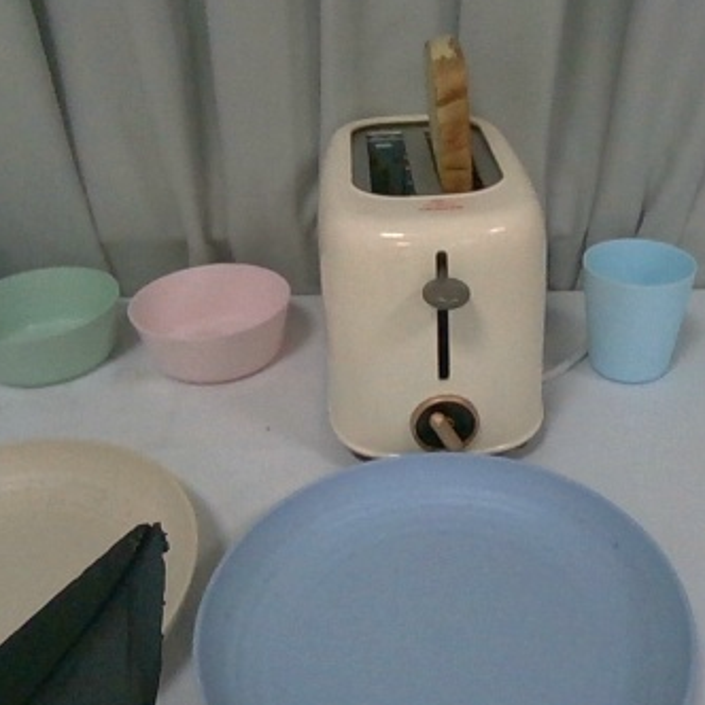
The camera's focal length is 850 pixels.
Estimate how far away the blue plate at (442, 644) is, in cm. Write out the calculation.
Physical span: about 22.0 cm
Edge pixels: (196, 646), (693, 646)
Span in pixels = 693 - 196 = 497 px
Distance = focal length * physical span / span in pixels = 850 * 22.0 / 497 = 37.6 cm
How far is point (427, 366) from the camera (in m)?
0.471
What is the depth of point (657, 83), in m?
0.592
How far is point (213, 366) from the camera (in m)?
0.591
